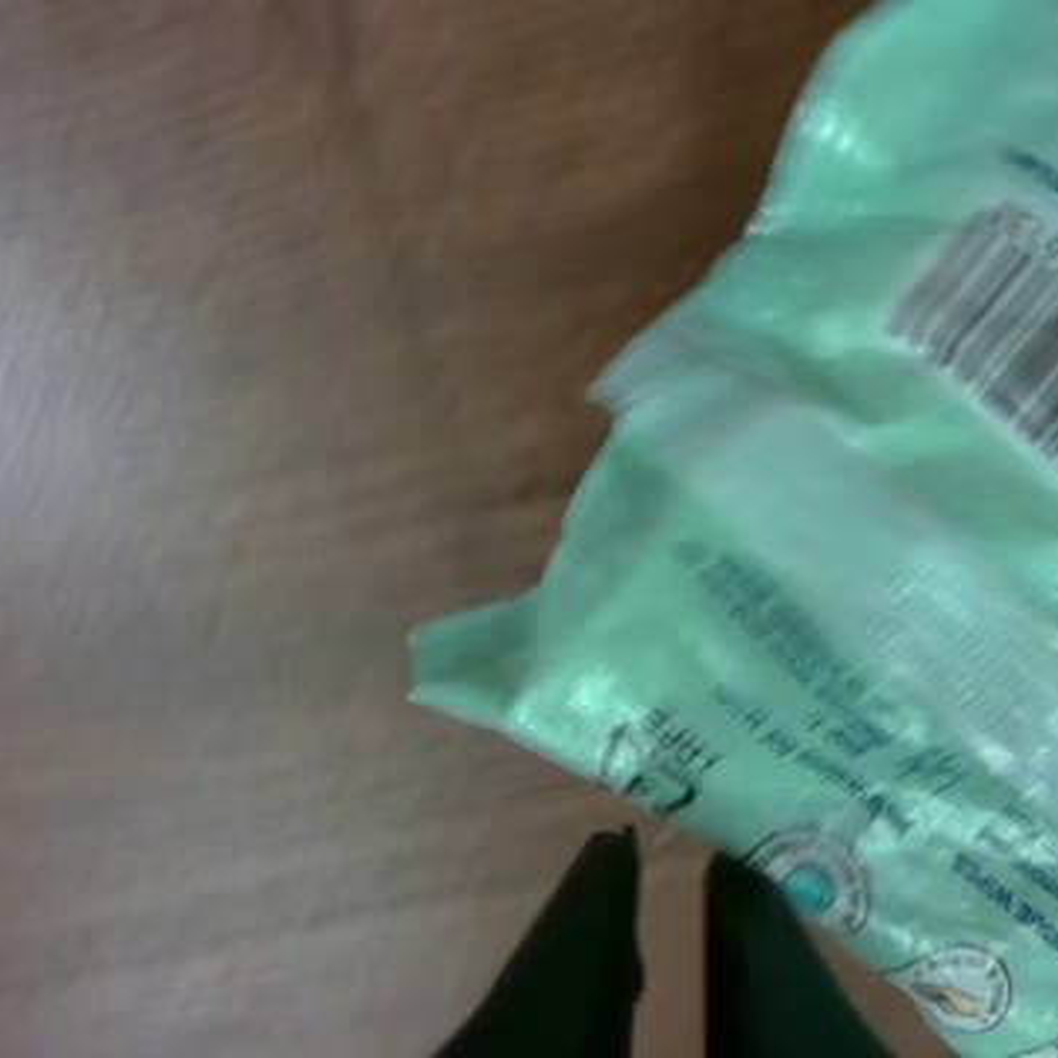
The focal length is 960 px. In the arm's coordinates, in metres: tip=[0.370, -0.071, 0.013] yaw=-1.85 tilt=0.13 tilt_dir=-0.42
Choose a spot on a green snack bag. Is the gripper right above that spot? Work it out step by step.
Green snack bag: pixel (1027, 618)
Where the gripper would land: (665, 753)
Offset right in the picture ~ 0.031 m
Offset up in the picture ~ 0.030 m
Picture right, in the arm's axes = (cos(yaw), sin(yaw)) = (cos(-1.85), sin(-1.85)) = (-0.276, -0.961)
Picture up, in the arm's axes = (-sin(yaw), cos(yaw)) = (0.961, -0.276)
Move = offset right * picture right + offset up * picture up = 0.031 * (-0.276, -0.961) + 0.030 * (0.961, -0.276) = (0.020, -0.038) m
Target = tip + move = (0.370, -0.071) + (0.020, -0.038) = (0.390, -0.109) m
Distance to move = sqrt(0.020**2 + (-0.038)**2) = 0.043 m
Lined up (within 0.02 m)? 0.043 >= 0.02, so no
